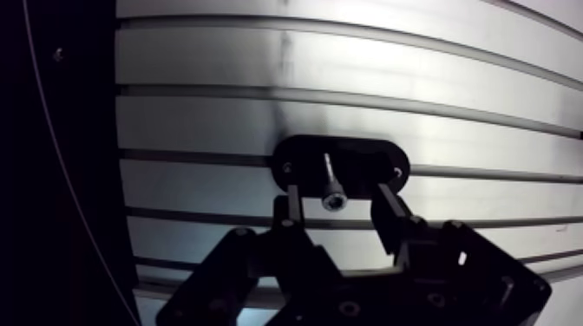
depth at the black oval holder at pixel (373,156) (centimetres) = 23
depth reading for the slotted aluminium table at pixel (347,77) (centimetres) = 22
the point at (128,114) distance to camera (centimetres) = 23
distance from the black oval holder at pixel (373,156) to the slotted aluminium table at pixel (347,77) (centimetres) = 6
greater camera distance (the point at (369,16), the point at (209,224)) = point at (209,224)
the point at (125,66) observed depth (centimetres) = 22
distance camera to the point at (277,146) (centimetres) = 24
